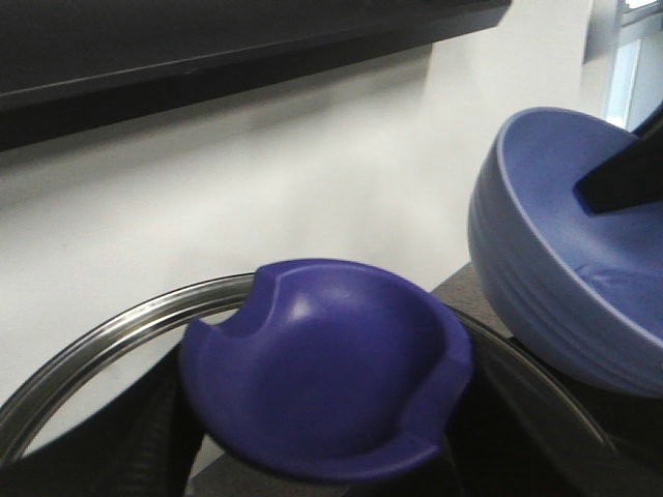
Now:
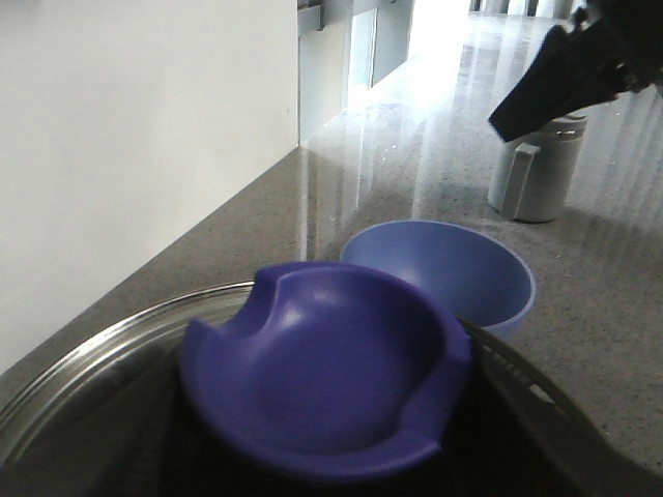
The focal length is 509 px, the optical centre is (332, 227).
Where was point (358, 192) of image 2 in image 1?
hidden
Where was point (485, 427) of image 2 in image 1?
on the gripper
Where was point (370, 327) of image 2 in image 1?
moved
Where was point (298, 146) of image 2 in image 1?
hidden
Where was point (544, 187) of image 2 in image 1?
out of view
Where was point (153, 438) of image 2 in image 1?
on the gripper
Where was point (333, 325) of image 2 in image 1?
moved
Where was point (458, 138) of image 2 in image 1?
out of view
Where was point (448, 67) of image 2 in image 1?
out of view
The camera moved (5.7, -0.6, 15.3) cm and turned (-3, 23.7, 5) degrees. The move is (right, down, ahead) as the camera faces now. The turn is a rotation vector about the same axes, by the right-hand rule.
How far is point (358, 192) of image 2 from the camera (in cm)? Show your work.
Match in image 1: hidden, so can't triangulate
Depth by eye ~ 64.1 cm
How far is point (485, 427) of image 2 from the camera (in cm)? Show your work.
Match in image 1: it moves with the camera, so can't triangulate
Depth by eye ~ 10.5 cm
